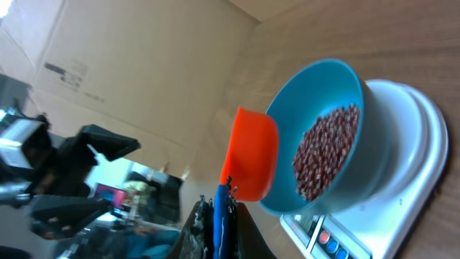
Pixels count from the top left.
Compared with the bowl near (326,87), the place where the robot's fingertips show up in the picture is lower.
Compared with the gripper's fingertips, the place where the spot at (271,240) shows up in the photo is lower.
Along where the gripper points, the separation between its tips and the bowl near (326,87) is 20.2 cm.
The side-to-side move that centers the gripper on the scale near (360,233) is 12.6 cm right.
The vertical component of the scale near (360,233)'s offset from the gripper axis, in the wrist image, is 11.3 cm down.
